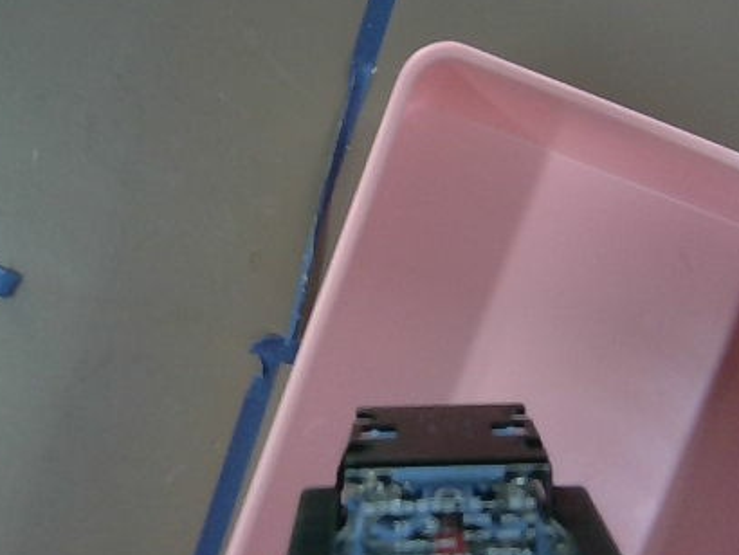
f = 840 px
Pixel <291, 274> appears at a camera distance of 13.0 inches.
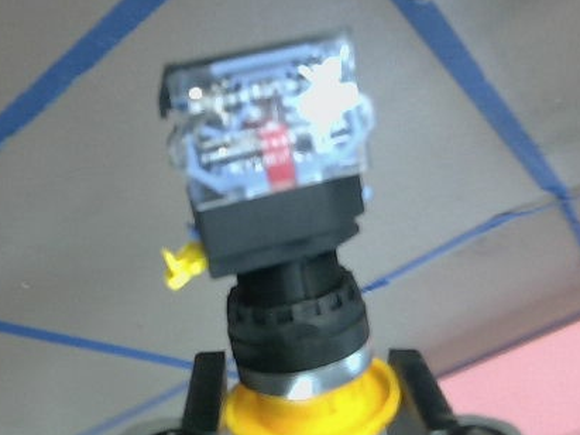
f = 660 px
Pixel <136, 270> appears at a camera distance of 12.3 inches.
